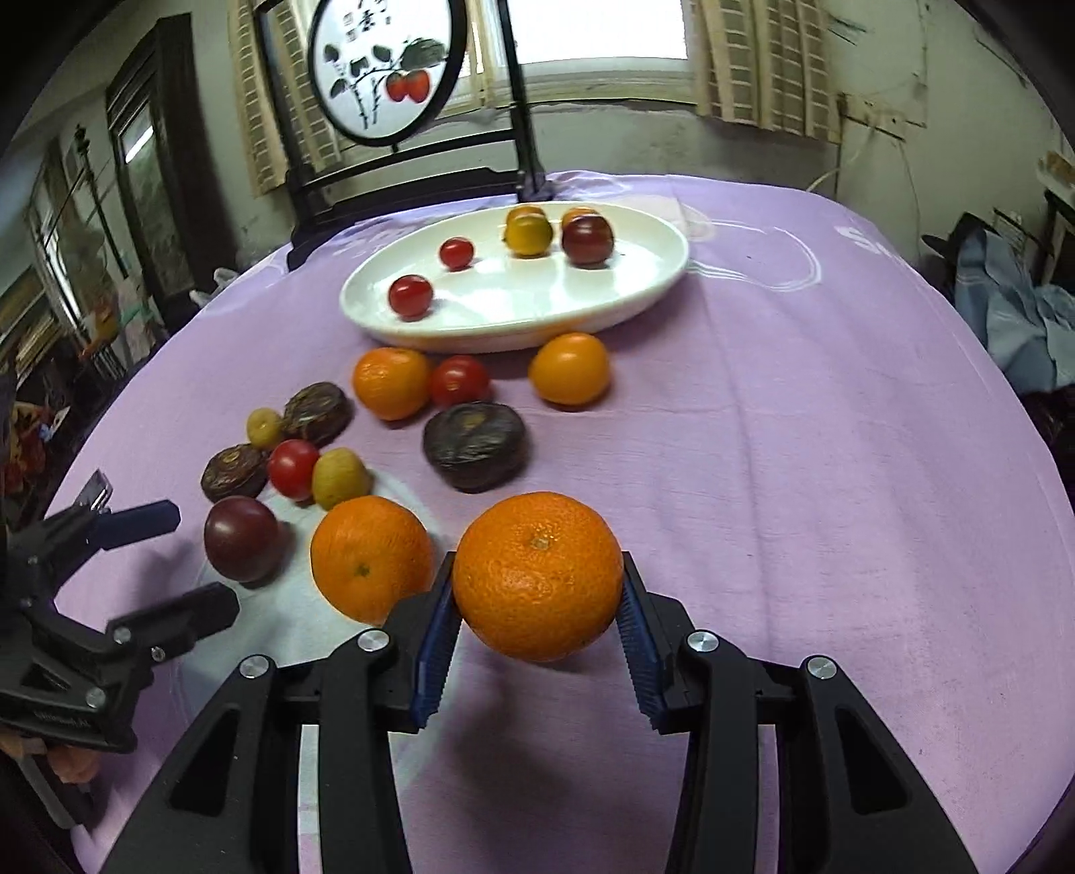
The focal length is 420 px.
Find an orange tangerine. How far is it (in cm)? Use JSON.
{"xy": [539, 576], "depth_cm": 9.3}
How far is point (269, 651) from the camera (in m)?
0.130
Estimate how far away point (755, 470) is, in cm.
16.0
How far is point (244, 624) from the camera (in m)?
0.139
